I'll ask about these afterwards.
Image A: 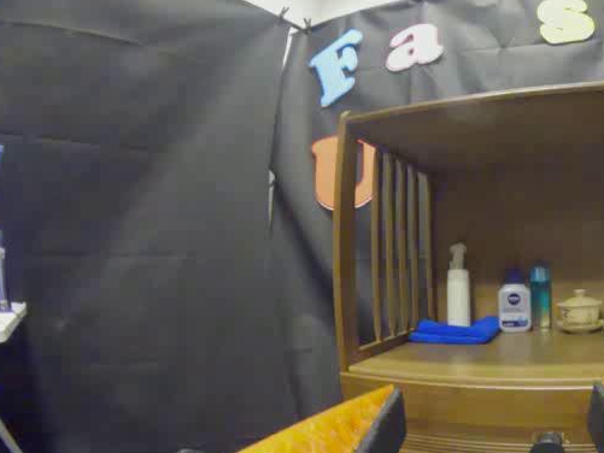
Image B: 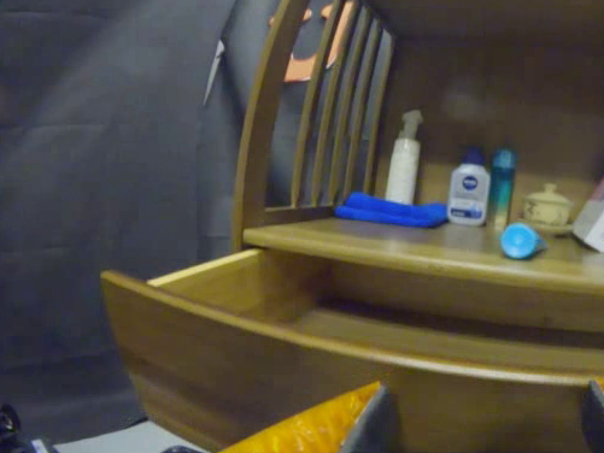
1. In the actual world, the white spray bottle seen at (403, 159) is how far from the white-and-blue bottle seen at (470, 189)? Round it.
about 12 cm
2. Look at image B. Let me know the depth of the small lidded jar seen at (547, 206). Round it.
about 45 cm
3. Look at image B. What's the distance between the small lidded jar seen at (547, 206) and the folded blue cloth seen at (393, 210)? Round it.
about 22 cm
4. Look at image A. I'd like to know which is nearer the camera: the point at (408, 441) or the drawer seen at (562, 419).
the drawer seen at (562, 419)
